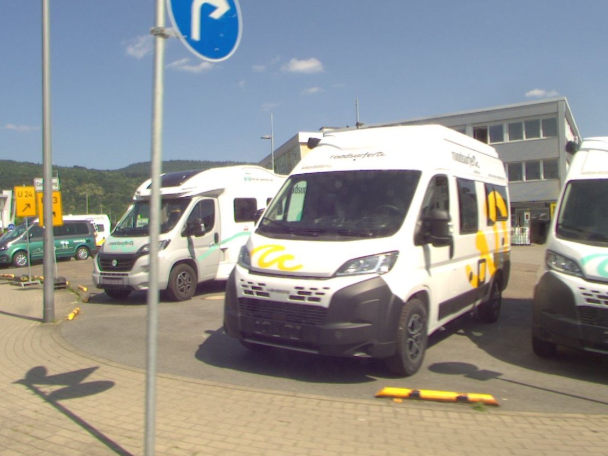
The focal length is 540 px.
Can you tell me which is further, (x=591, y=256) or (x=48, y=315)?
(x=48, y=315)

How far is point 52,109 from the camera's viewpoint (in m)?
8.70

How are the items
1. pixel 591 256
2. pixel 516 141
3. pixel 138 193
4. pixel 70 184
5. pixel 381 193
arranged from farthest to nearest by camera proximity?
pixel 516 141 > pixel 70 184 > pixel 138 193 > pixel 381 193 > pixel 591 256

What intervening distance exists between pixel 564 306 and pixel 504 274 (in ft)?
10.2

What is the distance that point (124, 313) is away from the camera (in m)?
9.26

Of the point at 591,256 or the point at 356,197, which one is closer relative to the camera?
the point at 591,256

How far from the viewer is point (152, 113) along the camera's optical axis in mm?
3018

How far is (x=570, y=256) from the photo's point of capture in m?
5.71

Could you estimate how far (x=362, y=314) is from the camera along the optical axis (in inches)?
187

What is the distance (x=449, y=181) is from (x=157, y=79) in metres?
3.92

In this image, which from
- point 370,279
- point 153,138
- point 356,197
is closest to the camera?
point 153,138

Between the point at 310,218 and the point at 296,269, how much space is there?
204 centimetres

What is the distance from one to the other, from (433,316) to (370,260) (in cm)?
113

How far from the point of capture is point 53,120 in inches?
343

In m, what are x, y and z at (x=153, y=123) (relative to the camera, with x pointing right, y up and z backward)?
(-0.87, 0.58, -3.10)

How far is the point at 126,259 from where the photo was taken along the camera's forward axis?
1046 cm

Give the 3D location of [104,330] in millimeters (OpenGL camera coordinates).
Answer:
(-2820, -1392, -7534)

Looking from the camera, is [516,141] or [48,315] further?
[516,141]

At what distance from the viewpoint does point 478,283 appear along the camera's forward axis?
23.2 ft

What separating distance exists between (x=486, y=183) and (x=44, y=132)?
683cm

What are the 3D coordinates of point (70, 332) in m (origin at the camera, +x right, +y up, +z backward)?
(-3.26, -1.41, -7.45)

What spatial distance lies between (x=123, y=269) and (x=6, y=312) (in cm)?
228

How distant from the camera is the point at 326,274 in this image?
4949 millimetres
